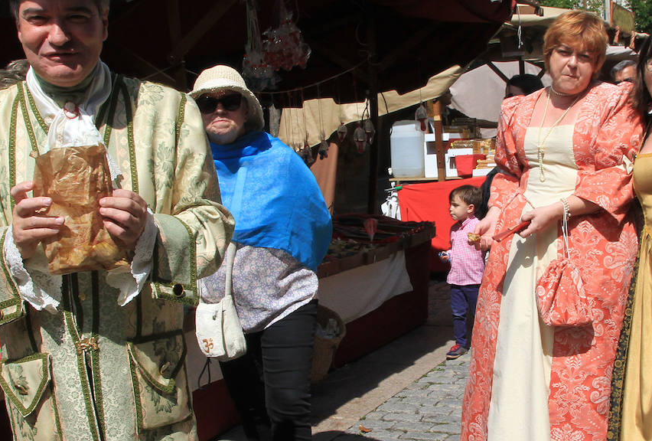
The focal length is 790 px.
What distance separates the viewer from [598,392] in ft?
11.2

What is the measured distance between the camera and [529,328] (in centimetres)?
344

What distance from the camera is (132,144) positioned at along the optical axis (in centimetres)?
191

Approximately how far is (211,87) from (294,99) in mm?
5067

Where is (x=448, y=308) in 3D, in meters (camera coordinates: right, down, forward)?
(1.27, 0.92, 8.13)

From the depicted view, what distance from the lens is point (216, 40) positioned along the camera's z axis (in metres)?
7.53

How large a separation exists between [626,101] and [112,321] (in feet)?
8.14

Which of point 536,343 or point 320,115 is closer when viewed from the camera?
point 536,343

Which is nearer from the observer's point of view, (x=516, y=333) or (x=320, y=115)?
(x=516, y=333)

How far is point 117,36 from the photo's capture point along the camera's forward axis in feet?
22.4

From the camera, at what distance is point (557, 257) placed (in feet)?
11.2

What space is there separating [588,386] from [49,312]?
242cm

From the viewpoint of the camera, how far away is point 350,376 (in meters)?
5.85

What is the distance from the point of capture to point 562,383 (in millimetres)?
3435

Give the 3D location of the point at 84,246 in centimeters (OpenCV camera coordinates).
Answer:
(-48, 5, 164)

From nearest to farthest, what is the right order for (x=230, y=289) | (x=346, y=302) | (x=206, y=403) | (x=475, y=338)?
1. (x=230, y=289)
2. (x=475, y=338)
3. (x=206, y=403)
4. (x=346, y=302)

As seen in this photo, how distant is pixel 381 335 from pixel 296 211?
3.50m

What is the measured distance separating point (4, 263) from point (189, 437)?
0.61 metres

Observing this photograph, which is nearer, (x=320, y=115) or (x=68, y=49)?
(x=68, y=49)

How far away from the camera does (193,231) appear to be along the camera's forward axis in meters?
1.86

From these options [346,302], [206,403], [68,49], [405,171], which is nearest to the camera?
[68,49]

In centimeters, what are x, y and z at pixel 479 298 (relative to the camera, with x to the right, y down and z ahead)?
(74, 38, 374)

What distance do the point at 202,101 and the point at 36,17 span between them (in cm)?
148
